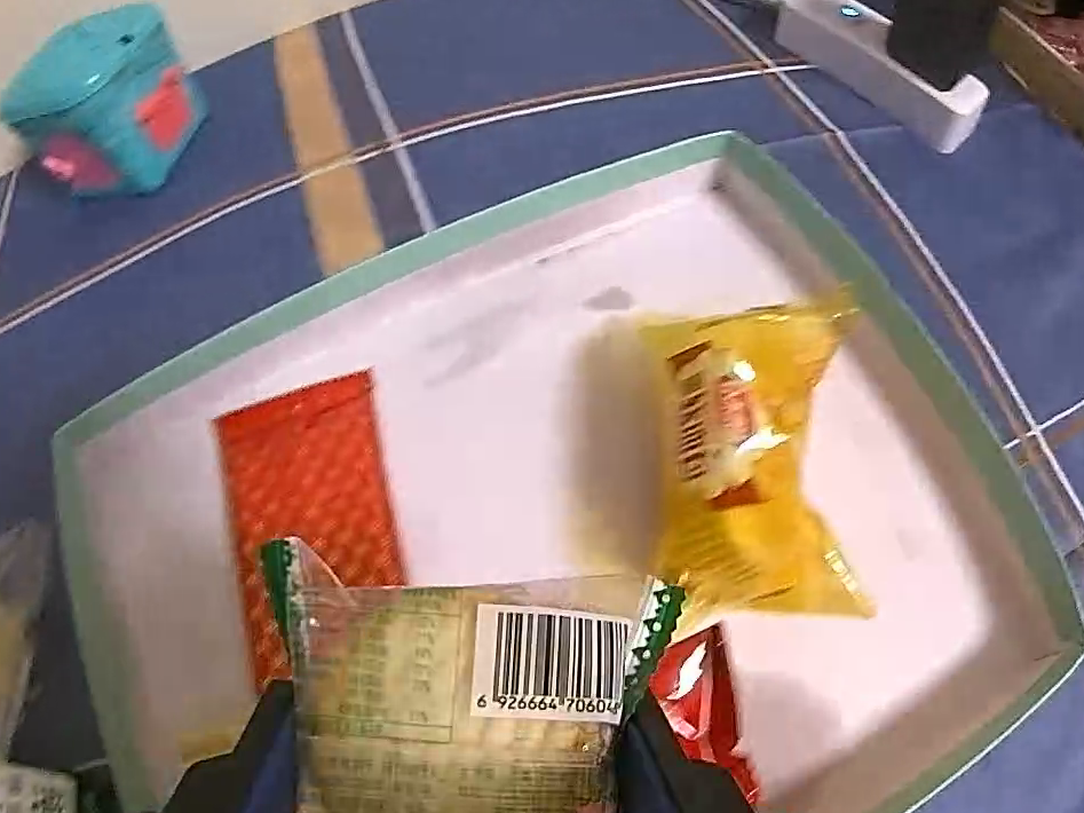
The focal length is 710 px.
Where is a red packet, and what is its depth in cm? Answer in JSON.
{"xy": [301, 456], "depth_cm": 23.7}
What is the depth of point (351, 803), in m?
0.104
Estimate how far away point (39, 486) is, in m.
0.265
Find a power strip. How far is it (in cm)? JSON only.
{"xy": [836, 32], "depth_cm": 25.7}
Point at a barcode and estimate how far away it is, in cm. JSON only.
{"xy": [543, 663], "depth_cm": 10.7}
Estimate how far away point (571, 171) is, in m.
0.272
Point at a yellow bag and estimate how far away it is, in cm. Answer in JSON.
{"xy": [740, 534], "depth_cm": 17.0}
